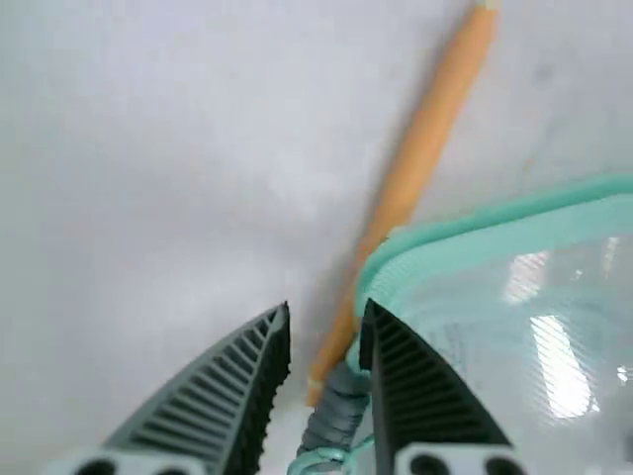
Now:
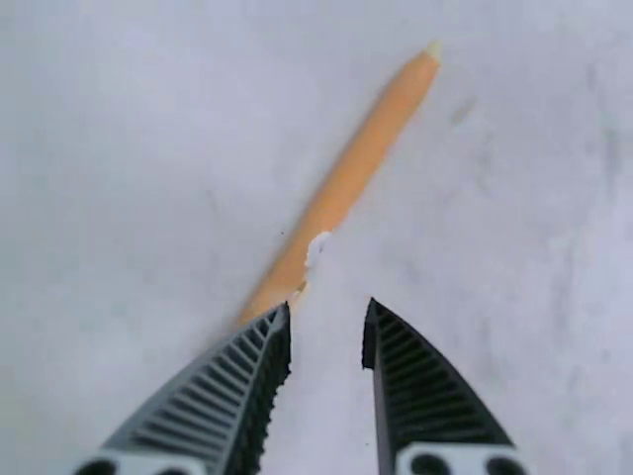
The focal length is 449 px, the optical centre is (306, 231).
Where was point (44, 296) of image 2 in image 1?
[105, 317]
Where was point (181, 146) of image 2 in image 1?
[213, 159]
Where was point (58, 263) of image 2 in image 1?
[112, 286]
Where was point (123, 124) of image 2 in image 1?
[148, 143]
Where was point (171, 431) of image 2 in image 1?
on the gripper
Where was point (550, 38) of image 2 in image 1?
out of view
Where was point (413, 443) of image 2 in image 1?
on the gripper
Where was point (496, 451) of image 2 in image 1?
on the gripper
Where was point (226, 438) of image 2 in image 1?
on the gripper
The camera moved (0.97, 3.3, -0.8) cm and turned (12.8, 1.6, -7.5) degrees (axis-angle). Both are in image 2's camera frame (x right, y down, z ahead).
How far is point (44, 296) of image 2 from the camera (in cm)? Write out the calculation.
Match in image 1: (105, 317)
Lens distortion: small
Without the rotation = (105, 317) rotated by (-12.8, -1.6, 7.5) degrees = (59, 398)
Disparity in y = 398 - 296 = 102 px
Pixels from centre = 398 - 231 = 167 px
Depth = (focal length * move down - pixels from centre * move ahead) / disparity = (449 * 3.3 - 167 * (-0.8)) / 102 = (1481.7 - (-133.6)) / 102 = 1615.3 / 102 = 15.8 cm
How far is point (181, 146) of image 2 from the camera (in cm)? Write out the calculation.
Match in image 1: (213, 159)
Lens distortion: small
Without the rotation = (213, 159) rotated by (-12.8, -1.6, 7.5) degrees = (205, 247)
Disparity in y = 247 - 146 = 101 px
Pixels from centre = 247 - 231 = 16 px
Depth = (focal length * move down - pixels from centre * move ahead) / disparity = (449 * 3.3 - 16 * (-0.8)) / 101 = (1481.7 - (-12.8)) / 101 = 1494.5 / 101 = 14.8 cm
